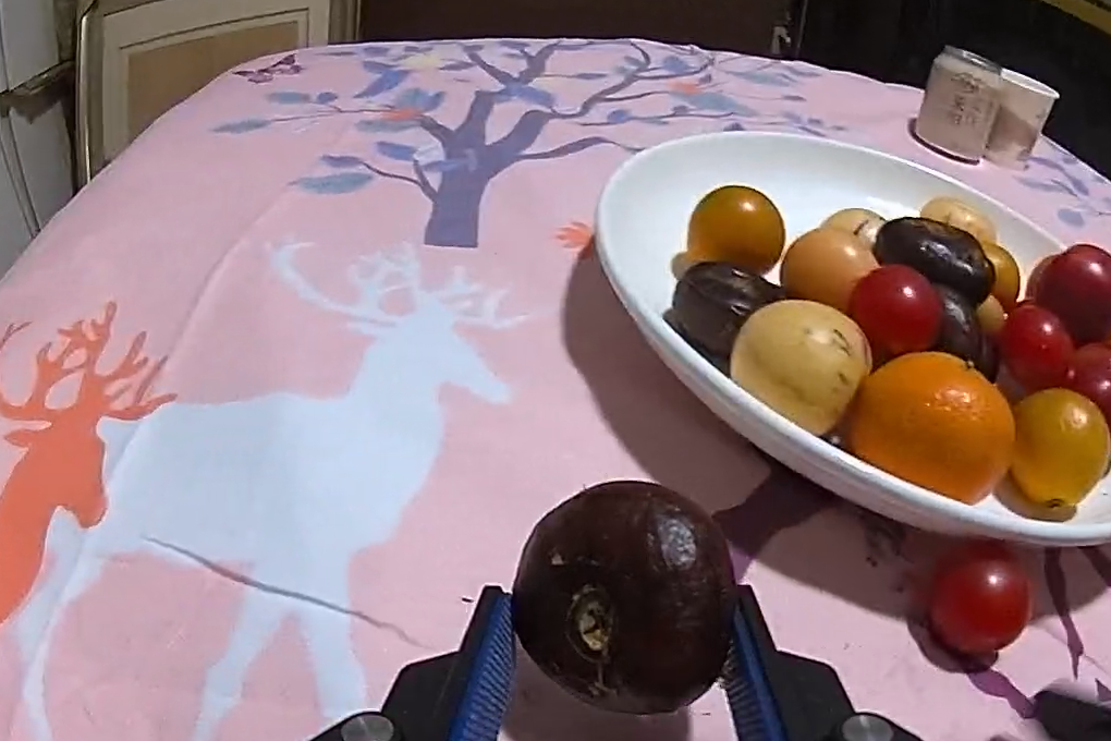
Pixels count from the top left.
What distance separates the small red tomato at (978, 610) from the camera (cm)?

15 cm

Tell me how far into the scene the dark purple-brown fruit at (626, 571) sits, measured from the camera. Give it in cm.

10 cm

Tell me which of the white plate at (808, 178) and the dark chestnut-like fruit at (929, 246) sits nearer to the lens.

The dark chestnut-like fruit

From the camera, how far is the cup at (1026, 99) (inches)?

17 in

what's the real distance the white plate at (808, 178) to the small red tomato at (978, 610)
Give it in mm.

246 mm

